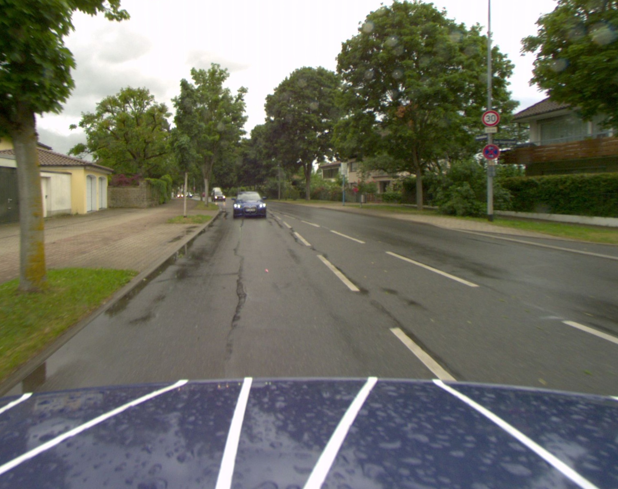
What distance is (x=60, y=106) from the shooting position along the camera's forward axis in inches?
169

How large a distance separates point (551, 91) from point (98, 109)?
1287 inches

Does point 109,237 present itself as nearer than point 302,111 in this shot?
Yes

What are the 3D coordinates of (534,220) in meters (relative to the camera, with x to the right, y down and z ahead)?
(10.82, -1.37, 20.33)

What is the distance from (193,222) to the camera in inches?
651

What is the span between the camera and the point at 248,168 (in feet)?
170

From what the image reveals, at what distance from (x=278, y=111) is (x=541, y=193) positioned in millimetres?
24156

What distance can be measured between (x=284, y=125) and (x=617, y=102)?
91.2 feet

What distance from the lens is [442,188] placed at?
720 inches

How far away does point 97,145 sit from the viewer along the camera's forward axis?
29.6 meters

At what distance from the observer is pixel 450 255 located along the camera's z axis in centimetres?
932

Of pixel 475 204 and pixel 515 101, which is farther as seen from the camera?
pixel 515 101

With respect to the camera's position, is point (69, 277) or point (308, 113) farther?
point (308, 113)

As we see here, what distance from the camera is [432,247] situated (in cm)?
1047

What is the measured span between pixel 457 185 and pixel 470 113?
4609 mm

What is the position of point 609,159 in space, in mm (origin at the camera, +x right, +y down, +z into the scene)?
(15202, -4595, 21536)

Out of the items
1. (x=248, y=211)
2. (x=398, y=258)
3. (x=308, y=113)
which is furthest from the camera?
(x=308, y=113)

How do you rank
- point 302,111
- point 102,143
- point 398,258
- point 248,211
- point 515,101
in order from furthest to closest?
point 302,111, point 102,143, point 515,101, point 248,211, point 398,258

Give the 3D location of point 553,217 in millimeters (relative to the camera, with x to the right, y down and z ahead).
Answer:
(11175, -1412, 19488)

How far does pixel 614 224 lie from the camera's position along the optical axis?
672 inches

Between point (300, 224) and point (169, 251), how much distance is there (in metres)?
7.97

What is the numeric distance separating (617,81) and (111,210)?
24.9 metres

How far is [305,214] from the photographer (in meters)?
23.0
